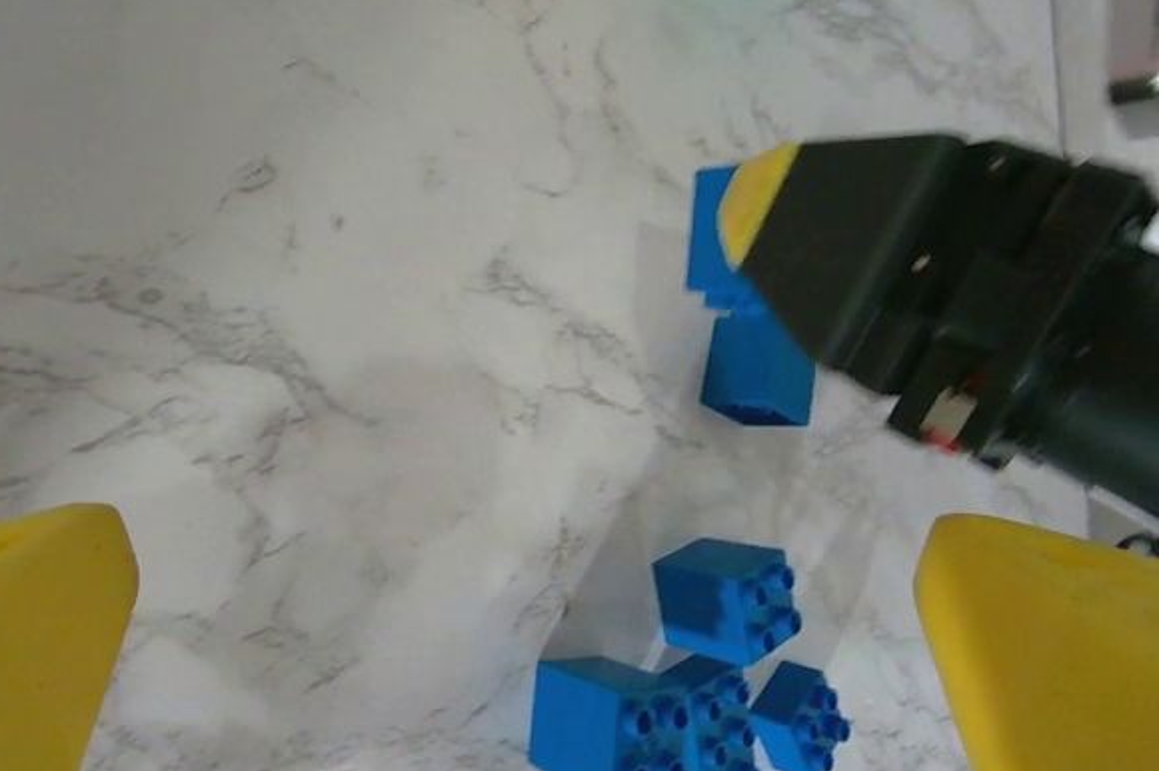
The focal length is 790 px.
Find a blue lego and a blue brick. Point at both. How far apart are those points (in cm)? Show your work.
Blue lego: at (726, 600), depth: about 27.1 cm
Blue brick: at (610, 720), depth: about 22.9 cm
Difference across the image: about 4.9 cm
Depth difference = 27.1 - 22.9 = 4.2 cm
Total distance = sqrt(difference across the image^2 + depth difference^2) = sqrt(4.9^2 + 4.2^2) = 6.5 cm
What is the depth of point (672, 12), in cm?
34.1
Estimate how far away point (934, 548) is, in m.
0.092
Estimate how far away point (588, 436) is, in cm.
28.4
